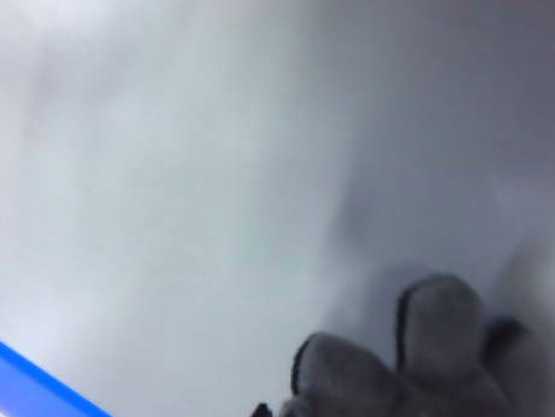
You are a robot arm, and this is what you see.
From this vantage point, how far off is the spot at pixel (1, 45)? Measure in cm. Its depth is about 17.2 cm.
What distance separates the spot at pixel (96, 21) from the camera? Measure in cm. I'd say 15.5 cm.
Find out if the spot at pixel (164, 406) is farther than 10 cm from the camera Yep.
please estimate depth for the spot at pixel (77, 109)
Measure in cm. Depth: 16.9 cm.
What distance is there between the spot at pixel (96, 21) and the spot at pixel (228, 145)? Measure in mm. 50 mm
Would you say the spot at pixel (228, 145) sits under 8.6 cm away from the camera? Nope.
